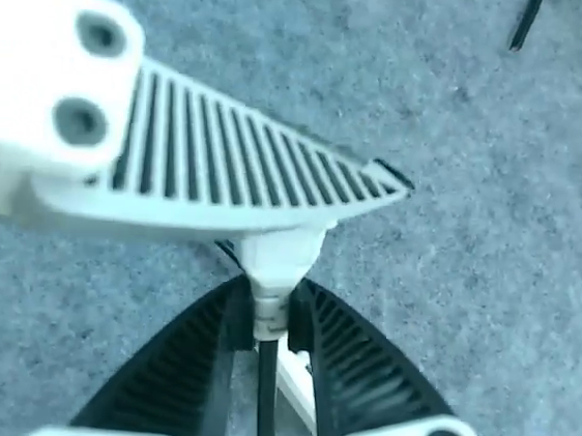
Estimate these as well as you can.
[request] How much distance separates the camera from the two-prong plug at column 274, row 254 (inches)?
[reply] approx. 4.3 in
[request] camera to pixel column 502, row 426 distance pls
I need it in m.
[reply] approx. 0.177 m
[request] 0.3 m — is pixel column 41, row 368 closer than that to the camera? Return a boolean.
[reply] true
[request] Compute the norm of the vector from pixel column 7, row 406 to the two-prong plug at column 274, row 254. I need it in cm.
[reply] approx. 12.5 cm
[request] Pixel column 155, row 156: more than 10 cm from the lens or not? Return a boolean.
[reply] false
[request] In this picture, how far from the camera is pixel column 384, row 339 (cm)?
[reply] approx. 10.2 cm
